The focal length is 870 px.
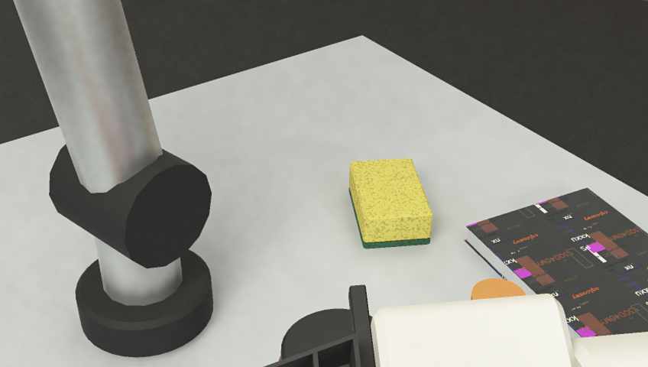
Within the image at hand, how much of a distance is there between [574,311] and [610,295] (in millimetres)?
37

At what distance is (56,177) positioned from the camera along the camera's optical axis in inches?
23.74

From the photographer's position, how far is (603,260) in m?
0.711

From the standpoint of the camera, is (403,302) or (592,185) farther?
(592,185)

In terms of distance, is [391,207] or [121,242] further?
[391,207]

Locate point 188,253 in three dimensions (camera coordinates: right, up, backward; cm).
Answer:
(-10.7, -5.5, -68.7)

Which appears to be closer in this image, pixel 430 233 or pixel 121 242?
pixel 121 242

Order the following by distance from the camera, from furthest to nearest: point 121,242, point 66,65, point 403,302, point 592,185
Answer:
1. point 592,185
2. point 403,302
3. point 121,242
4. point 66,65

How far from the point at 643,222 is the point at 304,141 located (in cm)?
33.8

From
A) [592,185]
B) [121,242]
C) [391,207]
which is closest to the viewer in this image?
[121,242]

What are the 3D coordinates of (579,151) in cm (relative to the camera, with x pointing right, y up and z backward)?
(66.3, 8.4, -224.9)

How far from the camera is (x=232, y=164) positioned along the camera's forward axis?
2.817 feet

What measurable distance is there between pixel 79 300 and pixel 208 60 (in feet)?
6.887

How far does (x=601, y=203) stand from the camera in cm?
77.7

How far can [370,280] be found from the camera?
713 millimetres

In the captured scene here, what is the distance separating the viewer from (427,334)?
0.283 metres

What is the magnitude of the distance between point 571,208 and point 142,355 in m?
0.392

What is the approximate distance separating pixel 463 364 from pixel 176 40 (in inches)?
103.28

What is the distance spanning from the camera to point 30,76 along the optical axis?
8.478 ft

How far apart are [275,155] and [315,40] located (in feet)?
6.501

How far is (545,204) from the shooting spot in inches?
30.55

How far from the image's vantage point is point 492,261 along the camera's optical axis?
72.7 cm

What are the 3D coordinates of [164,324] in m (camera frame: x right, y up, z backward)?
(-0.115, -0.102, -0.625)
